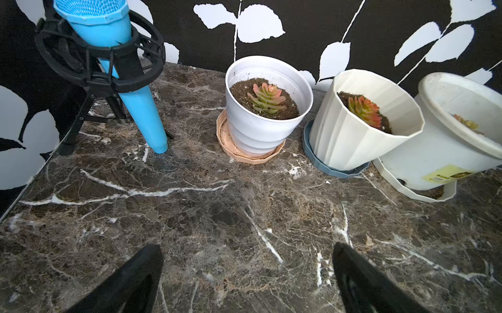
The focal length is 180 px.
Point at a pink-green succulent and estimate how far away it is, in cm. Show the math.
Location: (267, 94)
Endpoints: (262, 84), (273, 114)
Size in pixels = √((273 - 262)² + (114 - 84)²) = 32 px
True size ≈ 5.1 cm
Distance = focal length · true size / size in pixels = 180 · 5.1 / 32 = 28.7 cm
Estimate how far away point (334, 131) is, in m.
0.27
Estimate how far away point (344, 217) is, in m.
0.29
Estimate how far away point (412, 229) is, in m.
0.29
